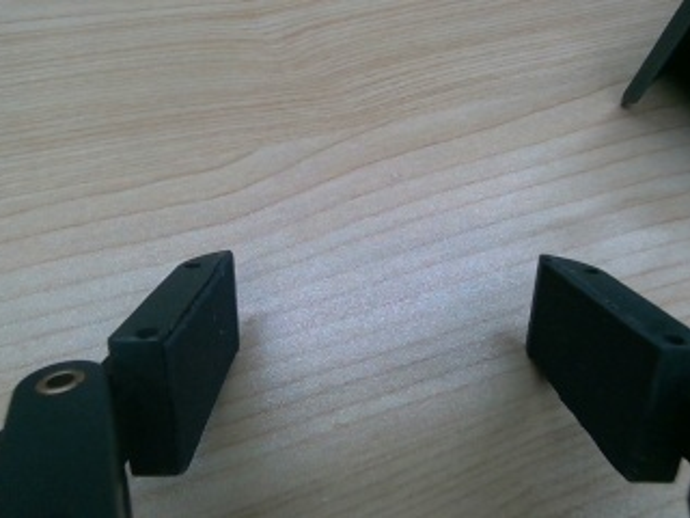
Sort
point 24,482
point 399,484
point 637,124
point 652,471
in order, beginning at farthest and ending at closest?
point 637,124, point 399,484, point 652,471, point 24,482

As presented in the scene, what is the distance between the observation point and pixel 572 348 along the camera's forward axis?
8.1 cm

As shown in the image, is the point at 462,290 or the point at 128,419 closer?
the point at 128,419

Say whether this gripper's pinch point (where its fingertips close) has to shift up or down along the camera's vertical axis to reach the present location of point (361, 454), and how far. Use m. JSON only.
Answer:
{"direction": "down", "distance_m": 0.034}

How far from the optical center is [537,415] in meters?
0.103

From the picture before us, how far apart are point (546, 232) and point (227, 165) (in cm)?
9.0

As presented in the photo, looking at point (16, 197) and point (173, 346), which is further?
point (16, 197)

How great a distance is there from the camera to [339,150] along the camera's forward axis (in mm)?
138

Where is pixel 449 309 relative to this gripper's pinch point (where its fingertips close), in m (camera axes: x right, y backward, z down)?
(0.018, -0.001, 0.005)

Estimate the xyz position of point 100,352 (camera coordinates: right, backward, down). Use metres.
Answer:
(-0.057, -0.107, 0.022)

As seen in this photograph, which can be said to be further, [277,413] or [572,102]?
[572,102]

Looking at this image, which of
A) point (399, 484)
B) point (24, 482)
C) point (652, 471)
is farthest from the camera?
point (399, 484)

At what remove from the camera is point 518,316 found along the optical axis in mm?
115

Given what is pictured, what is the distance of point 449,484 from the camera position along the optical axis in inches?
3.80

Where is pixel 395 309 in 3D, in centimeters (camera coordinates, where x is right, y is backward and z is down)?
(1.2, -11.5, 1.2)

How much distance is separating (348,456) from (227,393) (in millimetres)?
30

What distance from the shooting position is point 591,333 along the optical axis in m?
0.076

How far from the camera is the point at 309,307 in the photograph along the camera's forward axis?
0.375 ft

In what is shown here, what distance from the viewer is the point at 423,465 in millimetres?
98

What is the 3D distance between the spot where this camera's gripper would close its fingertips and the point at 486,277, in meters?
0.029

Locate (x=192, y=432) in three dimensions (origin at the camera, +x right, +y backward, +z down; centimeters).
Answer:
(-2.3, -6.9, 2.6)

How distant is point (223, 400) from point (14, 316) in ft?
0.184

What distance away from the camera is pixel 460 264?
12.1cm

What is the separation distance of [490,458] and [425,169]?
7.7cm

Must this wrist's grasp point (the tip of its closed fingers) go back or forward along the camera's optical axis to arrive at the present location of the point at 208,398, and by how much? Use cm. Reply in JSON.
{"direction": "back", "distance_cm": 3.6}

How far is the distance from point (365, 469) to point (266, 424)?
2.3 centimetres

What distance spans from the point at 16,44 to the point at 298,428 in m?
0.160
